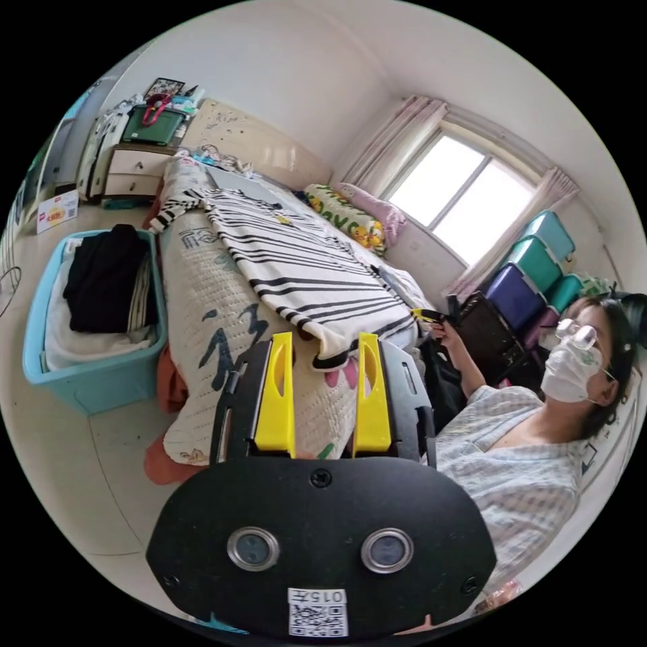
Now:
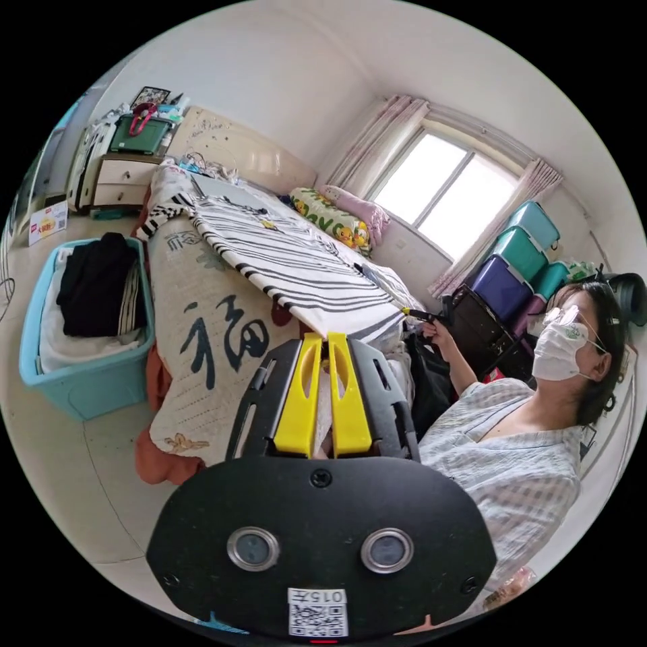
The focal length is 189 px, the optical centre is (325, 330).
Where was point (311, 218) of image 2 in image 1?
[326, 215]
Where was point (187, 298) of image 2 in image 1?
[205, 305]
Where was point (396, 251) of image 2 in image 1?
[410, 252]
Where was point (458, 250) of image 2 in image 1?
[473, 255]
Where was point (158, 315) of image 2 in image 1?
[172, 320]
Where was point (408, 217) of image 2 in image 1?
[424, 219]
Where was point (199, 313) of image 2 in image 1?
[219, 323]
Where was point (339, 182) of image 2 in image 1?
[354, 180]
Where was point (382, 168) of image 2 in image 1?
[399, 168]
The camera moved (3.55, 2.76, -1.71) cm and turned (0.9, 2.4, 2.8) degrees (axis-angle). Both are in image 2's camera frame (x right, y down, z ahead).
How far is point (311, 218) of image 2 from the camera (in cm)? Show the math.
Match in image 1: (326, 215)
Lens distortion: too large to triangulate
Depth ≈ 240.2 cm
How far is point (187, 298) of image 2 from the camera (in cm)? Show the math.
Match in image 1: (205, 305)
Lens distortion: too large to triangulate
Depth ≈ 26.7 cm
